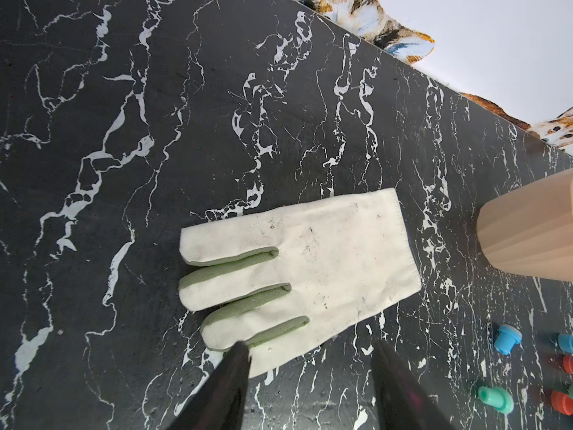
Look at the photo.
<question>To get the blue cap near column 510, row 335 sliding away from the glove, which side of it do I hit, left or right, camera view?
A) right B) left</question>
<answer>B</answer>
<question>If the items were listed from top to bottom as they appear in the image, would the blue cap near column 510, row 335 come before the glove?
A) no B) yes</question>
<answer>A</answer>
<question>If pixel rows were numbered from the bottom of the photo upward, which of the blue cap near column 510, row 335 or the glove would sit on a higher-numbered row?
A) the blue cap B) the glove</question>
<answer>B</answer>
